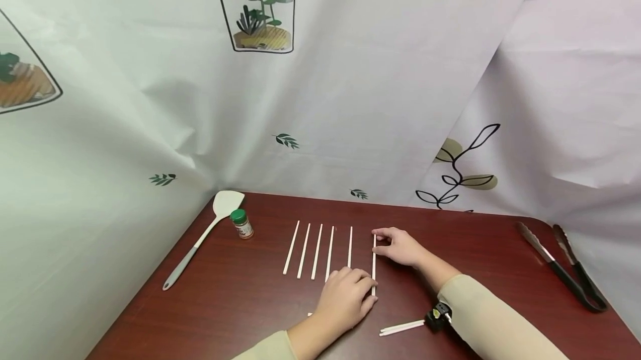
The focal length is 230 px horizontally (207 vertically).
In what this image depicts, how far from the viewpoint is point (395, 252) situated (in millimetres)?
510

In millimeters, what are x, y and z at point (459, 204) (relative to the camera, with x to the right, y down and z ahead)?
(405, 78, 663)

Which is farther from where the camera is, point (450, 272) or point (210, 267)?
point (210, 267)

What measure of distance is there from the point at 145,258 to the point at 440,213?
30.05 inches

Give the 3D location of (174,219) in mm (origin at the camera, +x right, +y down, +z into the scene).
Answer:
(-367, 111, 591)

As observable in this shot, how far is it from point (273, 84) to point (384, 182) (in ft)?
1.29

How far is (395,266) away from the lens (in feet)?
1.77

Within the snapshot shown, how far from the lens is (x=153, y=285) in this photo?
532 millimetres

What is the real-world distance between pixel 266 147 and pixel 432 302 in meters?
0.54

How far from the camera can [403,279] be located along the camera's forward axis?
0.52m

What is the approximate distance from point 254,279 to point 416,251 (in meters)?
0.37

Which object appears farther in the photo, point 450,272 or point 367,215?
point 367,215

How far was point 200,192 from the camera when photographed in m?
0.65

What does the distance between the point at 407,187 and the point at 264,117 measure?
0.42 meters

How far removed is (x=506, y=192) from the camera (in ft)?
1.94

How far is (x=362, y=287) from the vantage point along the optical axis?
1.469 feet

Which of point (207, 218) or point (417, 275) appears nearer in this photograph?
point (417, 275)

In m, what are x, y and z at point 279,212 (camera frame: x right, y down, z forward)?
(-0.125, 0.110, 0.709)

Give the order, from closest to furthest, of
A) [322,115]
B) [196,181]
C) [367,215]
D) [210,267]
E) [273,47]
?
[273,47] → [322,115] → [210,267] → [196,181] → [367,215]

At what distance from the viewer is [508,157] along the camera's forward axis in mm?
522

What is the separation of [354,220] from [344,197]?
0.289 ft

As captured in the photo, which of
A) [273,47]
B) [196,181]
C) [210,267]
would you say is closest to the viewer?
[273,47]

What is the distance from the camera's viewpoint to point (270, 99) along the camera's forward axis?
481 millimetres
